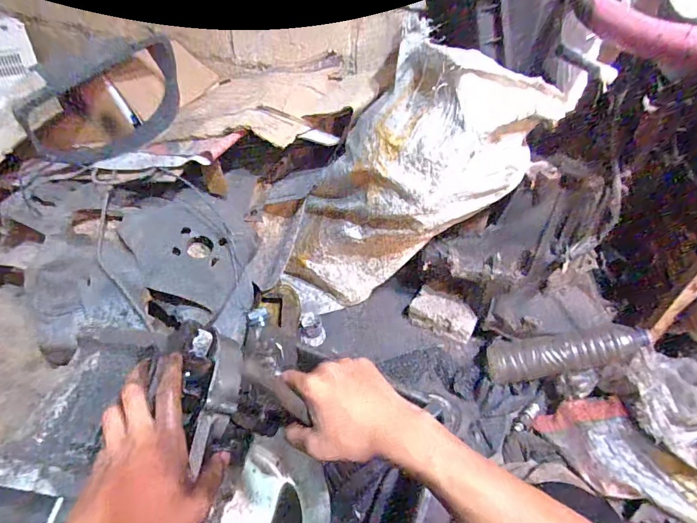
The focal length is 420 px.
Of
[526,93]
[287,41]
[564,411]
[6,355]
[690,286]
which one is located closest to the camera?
[526,93]

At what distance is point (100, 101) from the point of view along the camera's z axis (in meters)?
0.970

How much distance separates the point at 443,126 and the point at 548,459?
66.3cm

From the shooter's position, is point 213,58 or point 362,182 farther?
point 213,58

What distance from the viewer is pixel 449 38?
0.688m

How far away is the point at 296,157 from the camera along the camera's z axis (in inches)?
37.69

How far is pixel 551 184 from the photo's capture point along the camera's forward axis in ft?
2.713

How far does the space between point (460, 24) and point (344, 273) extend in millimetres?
561

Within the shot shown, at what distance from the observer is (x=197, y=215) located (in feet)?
2.991

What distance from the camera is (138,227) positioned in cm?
87.7

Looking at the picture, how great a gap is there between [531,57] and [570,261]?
0.403 meters

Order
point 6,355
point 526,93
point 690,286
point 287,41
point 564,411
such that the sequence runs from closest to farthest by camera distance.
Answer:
point 526,93, point 690,286, point 564,411, point 6,355, point 287,41

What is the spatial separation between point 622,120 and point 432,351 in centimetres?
59.6

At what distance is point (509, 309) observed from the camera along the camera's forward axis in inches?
37.70

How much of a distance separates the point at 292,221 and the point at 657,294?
0.809 meters

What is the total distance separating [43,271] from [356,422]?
2.778 feet

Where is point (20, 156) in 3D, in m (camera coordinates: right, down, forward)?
(-0.728, -0.234, 0.932)

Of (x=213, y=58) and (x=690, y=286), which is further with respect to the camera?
(x=213, y=58)

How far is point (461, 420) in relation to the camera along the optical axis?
34.34 inches

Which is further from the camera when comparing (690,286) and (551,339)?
(551,339)

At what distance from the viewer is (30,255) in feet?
2.905

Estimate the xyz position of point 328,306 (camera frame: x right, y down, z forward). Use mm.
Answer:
(-52, 117, 1088)

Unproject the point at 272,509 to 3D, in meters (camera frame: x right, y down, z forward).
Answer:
(-0.100, 0.326, 0.551)
